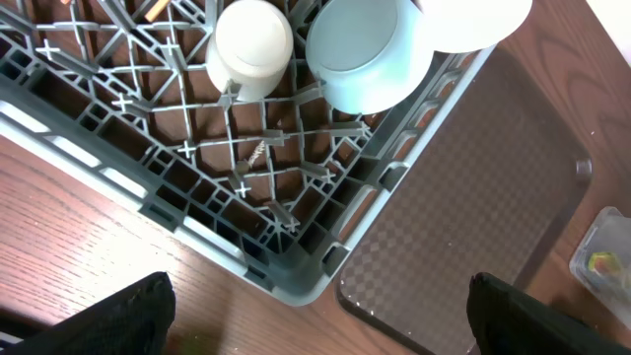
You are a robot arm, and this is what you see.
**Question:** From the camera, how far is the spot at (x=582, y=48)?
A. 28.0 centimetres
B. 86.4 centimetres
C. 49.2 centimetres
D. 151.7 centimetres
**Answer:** C

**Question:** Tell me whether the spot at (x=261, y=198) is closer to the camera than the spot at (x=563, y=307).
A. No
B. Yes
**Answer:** B

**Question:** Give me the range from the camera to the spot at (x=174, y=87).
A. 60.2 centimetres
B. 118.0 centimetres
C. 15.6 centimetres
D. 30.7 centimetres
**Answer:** D

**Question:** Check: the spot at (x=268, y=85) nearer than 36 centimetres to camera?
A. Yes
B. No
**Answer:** A

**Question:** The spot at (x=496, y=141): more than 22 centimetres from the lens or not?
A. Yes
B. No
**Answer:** A

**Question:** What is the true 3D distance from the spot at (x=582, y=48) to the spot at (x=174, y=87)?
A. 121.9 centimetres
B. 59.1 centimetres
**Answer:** B

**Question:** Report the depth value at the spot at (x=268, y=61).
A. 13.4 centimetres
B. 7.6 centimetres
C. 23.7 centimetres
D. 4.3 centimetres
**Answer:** C

